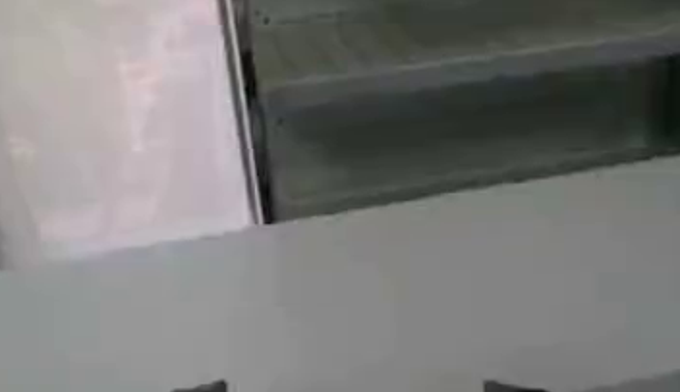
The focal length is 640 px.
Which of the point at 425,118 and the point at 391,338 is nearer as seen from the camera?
the point at 391,338

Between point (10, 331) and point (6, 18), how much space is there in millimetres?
1284

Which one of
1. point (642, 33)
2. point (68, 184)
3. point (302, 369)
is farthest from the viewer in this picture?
point (68, 184)

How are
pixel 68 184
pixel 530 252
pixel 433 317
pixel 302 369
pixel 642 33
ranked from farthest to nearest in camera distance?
pixel 68 184
pixel 642 33
pixel 530 252
pixel 433 317
pixel 302 369

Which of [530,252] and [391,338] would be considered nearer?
[391,338]

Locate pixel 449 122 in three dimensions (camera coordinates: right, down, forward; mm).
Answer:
(234, -156, 1398)

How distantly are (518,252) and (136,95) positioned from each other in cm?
130.3

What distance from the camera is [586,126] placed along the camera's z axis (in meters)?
1.47

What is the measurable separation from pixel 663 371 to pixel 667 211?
0.491 feet

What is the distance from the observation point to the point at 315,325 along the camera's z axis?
30.9 centimetres

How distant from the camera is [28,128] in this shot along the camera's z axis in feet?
4.87

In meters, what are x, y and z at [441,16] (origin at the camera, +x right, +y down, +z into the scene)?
(0.185, -0.328, 1.200)

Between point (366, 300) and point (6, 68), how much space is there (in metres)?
1.38

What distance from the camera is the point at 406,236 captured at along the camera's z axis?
382 millimetres

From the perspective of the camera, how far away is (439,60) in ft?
3.20

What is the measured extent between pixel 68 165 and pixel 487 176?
1.00 m

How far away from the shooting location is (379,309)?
317 millimetres

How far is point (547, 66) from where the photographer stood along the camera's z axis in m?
0.99

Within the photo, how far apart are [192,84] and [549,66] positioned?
2.764 ft

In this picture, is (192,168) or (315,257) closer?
(315,257)

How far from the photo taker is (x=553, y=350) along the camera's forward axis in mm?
282

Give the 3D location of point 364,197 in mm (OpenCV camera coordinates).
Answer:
(52, 7, 1412)

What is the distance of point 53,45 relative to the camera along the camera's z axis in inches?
56.02
